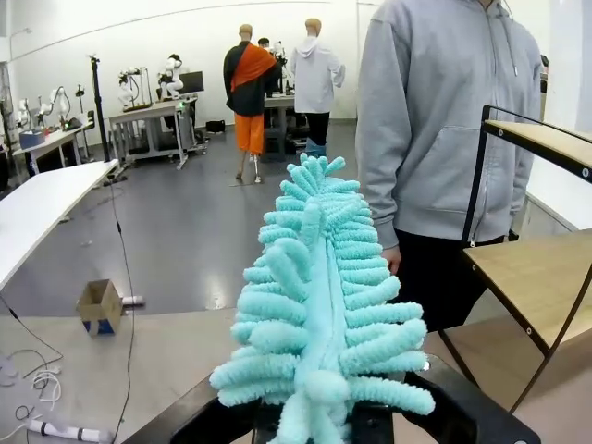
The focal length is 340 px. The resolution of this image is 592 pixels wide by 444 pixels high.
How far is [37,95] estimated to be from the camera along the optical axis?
14.993 feet

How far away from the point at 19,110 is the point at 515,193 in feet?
17.82

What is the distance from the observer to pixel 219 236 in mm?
2533

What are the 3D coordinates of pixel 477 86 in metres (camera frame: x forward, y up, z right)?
(0.578, 0.290, 0.371)

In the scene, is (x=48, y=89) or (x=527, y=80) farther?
(x=48, y=89)

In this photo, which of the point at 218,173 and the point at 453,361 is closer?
the point at 453,361

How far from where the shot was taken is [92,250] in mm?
2398

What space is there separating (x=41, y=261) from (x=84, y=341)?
4.151ft

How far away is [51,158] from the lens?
11.586ft

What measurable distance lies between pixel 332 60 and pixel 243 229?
1658mm

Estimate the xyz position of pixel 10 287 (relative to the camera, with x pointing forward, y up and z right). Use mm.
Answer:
(1924, -475, -2277)

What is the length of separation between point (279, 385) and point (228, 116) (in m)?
5.96

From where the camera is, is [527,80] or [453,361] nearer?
[453,361]

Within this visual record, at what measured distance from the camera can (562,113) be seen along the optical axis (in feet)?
4.63

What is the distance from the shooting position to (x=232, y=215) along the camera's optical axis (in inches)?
111.54

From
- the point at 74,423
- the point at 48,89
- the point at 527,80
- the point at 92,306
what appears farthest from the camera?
the point at 48,89

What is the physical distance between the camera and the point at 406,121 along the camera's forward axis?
2.163ft

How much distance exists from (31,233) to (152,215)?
211.8 centimetres

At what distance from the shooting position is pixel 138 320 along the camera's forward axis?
172.3cm

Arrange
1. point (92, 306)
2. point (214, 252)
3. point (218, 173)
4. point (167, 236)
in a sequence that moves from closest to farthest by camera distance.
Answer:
point (92, 306) < point (214, 252) < point (167, 236) < point (218, 173)

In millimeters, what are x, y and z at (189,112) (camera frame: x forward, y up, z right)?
(4401, 1631, -1534)

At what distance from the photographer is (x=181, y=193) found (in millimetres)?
3291

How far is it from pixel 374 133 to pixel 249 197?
2546 mm
